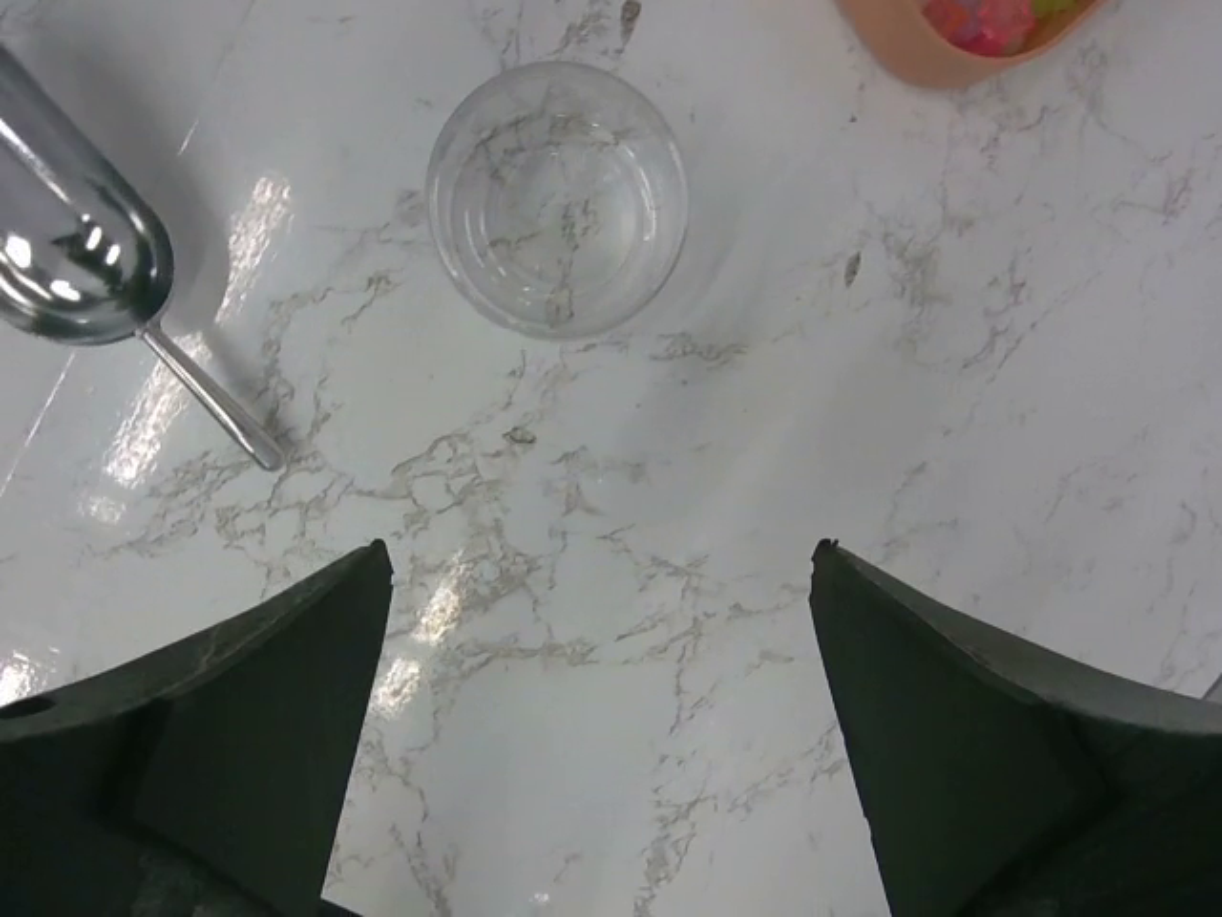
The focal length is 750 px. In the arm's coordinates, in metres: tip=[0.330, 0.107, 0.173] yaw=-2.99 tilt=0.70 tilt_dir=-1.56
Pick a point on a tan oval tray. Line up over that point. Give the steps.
Tan oval tray: pixel (902, 46)
Spot straight below the gripper: (555, 446)
Offset right in the picture ~ 0.126 m
Offset up in the picture ~ 0.147 m
Picture right, in the arm's axes = (cos(yaw), sin(yaw)) = (cos(-2.99), sin(-2.99)) = (-0.989, -0.151)
Picture up, in the arm's axes = (-sin(yaw), cos(yaw)) = (0.151, -0.989)
Move = offset right * picture right + offset up * picture up = 0.126 * (-0.989, -0.151) + 0.147 * (0.151, -0.989) = (-0.102, -0.164) m
Goal = tip + move = (0.330, 0.107) + (-0.102, -0.164) = (0.228, -0.057) m
Distance to move = sqrt((-0.102)**2 + (-0.164)**2) = 0.193 m
Lined up already (within 0.02 m)? 0.193 >= 0.02, so no
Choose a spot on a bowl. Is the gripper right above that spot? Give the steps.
Bowl: pixel (558, 182)
Spot straight below the gripper: (555, 446)
Offset right in the picture ~ 0.003 m
Offset up in the picture ~ 0.103 m
Picture right, in the arm's axes = (cos(yaw), sin(yaw)) = (cos(-2.99), sin(-2.99)) = (-0.989, -0.151)
Picture up, in the arm's axes = (-sin(yaw), cos(yaw)) = (0.151, -0.989)
Move = offset right * picture right + offset up * picture up = 0.003 * (-0.989, -0.151) + 0.103 * (0.151, -0.989) = (0.013, -0.102) m
Goal = tip + move = (0.330, 0.107) + (0.013, -0.102) = (0.343, 0.005) m
Distance to move = sqrt(0.013**2 + (-0.102)**2) = 0.103 m
Lined up (within 0.02 m)? 0.103 >= 0.02, so no
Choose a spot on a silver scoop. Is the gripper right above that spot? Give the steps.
Silver scoop: pixel (86, 256)
Spot straight below the gripper: (555, 446)
Offset right in the picture ~ -0.149 m
Offset up in the picture ~ 0.071 m
Picture right, in the arm's axes = (cos(yaw), sin(yaw)) = (cos(-2.99), sin(-2.99)) = (-0.989, -0.151)
Picture up, in the arm's axes = (-sin(yaw), cos(yaw)) = (0.151, -0.989)
Move = offset right * picture right + offset up * picture up = -0.149 * (-0.989, -0.151) + 0.071 * (0.151, -0.989) = (0.158, -0.048) m
Goal = tip + move = (0.330, 0.107) + (0.158, -0.048) = (0.488, 0.059) m
Distance to move = sqrt(0.158**2 + (-0.048)**2) = 0.165 m
Lined up (within 0.02 m)? 0.165 >= 0.02, so no
